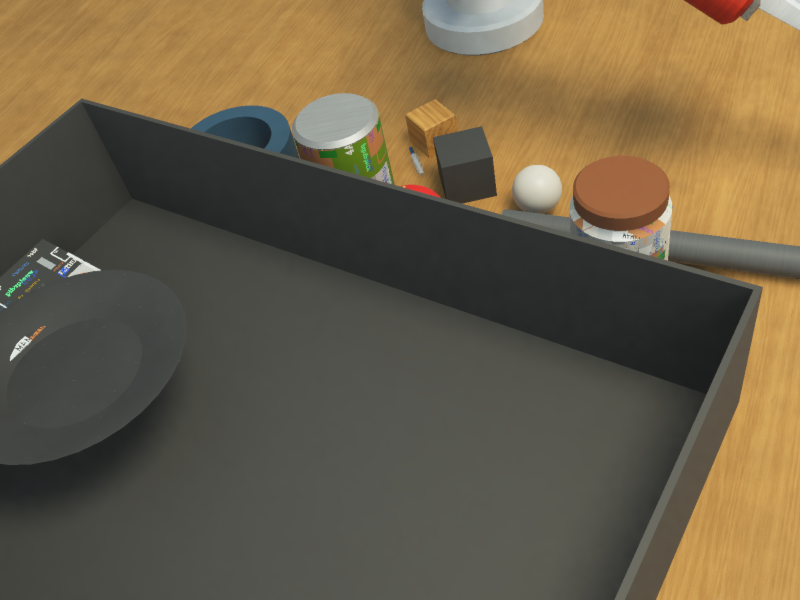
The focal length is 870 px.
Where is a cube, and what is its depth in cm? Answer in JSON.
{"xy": [429, 125], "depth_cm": 81.8}
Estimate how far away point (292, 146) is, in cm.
83.2
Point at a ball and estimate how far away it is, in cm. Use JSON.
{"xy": [537, 189], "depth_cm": 73.3}
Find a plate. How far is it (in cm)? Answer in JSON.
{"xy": [84, 361], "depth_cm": 64.8}
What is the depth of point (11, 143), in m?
0.982
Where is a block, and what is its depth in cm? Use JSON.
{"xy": [465, 165], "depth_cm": 75.9}
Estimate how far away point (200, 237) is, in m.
0.815
